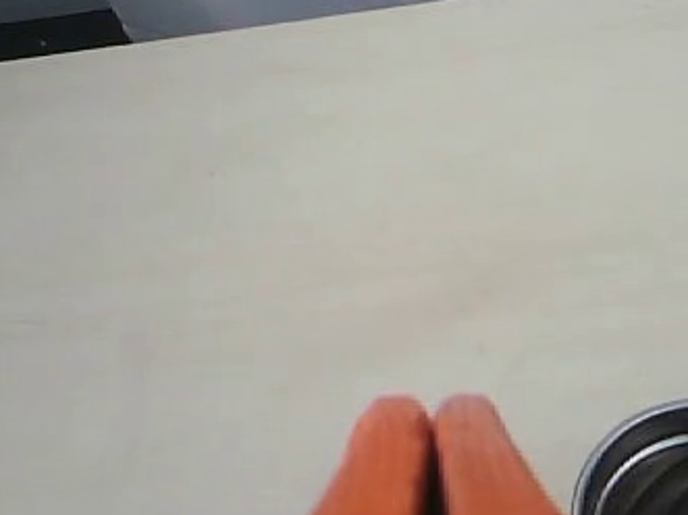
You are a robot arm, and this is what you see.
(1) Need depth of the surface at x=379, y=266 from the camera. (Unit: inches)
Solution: Looks like 18.2 in.
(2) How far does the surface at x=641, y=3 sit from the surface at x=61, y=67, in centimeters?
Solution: Approximately 34.9 cm.
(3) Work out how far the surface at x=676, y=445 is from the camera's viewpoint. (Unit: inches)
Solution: Close to 12.0 in.
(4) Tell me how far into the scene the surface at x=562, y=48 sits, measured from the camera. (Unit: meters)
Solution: Close to 0.526 m.
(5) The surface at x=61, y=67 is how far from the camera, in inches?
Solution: The camera is 25.2 in from the surface at x=61, y=67.
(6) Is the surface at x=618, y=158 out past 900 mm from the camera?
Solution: no
